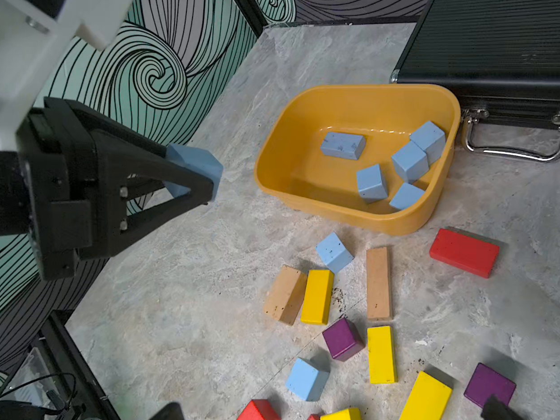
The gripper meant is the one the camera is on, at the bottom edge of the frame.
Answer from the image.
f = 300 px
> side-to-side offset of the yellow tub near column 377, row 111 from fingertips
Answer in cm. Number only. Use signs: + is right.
6.5
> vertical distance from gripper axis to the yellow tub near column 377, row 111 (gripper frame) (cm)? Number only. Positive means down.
-5.9
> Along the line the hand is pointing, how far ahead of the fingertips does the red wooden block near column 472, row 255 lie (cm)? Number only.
20.4
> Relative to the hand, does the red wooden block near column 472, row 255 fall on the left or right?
right
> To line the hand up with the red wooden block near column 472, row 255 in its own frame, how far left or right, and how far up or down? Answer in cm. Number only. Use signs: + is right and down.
14.3, 5.3
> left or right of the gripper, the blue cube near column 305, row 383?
left
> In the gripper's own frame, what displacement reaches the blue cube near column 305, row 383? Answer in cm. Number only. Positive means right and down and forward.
-2.2, 16.2, 15.1
